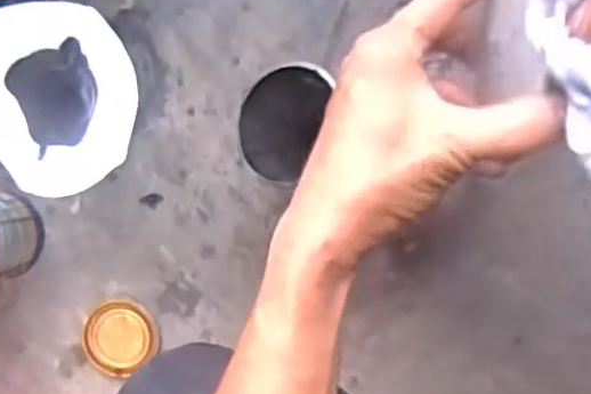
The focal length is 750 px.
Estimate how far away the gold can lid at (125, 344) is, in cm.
62.9
